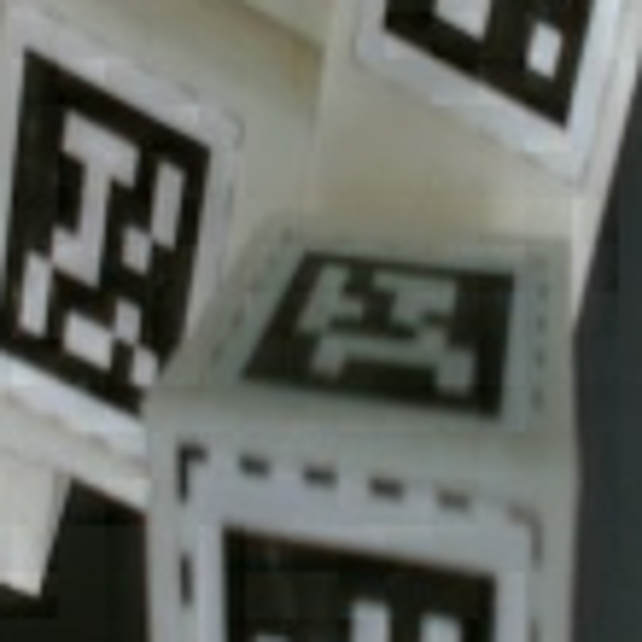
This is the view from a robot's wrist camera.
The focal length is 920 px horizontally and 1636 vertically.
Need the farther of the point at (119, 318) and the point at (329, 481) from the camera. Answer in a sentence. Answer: Out of the point at (119, 318) and the point at (329, 481), the one further from the camera is the point at (119, 318).
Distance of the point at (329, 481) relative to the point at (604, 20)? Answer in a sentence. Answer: The direct distance between the point at (604, 20) and the point at (329, 481) works out to 4.5 cm.
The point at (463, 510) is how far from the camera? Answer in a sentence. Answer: The depth at the point at (463, 510) is 6.6 cm.
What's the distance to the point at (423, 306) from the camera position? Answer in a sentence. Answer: The depth of the point at (423, 306) is 8.1 cm.
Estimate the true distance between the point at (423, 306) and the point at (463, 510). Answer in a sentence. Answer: As the crow flies, the point at (423, 306) to the point at (463, 510) is 1.8 cm.
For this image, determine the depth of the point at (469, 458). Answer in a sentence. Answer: From where the picture was taken, the point at (469, 458) is about 6.5 cm away.
